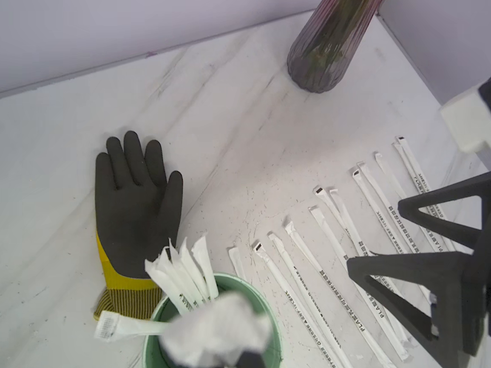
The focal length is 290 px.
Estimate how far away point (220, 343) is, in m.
0.083
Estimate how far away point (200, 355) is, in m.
0.080
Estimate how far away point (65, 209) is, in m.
0.381
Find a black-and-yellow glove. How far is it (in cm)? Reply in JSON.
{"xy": [139, 201], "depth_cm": 38.0}
